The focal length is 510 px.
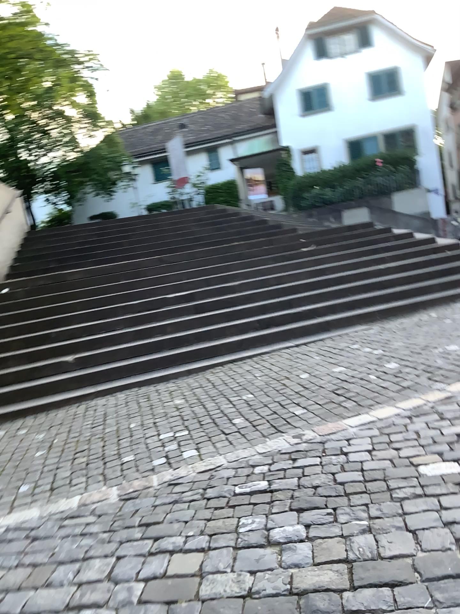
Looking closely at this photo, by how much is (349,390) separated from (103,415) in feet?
7.31

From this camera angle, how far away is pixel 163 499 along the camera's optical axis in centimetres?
291

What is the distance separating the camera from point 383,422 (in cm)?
338

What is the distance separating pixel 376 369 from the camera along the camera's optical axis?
4547 millimetres

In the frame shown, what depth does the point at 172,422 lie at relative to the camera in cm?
418

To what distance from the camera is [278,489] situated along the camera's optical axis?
9.01 feet

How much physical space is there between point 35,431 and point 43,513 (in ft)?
5.54

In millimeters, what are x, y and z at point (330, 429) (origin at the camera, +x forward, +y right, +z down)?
(3449, 687, 870)

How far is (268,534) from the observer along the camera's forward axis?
7.62 feet

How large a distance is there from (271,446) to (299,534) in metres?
1.09

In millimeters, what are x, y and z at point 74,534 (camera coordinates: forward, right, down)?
(2713, -821, 1244)

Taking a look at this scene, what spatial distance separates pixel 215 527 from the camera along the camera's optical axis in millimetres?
2480

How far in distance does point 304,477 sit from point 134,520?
95 centimetres

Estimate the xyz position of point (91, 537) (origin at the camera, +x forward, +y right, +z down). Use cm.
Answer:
(265, -72, 123)

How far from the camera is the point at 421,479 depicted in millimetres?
2531

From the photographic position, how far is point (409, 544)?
6.71ft
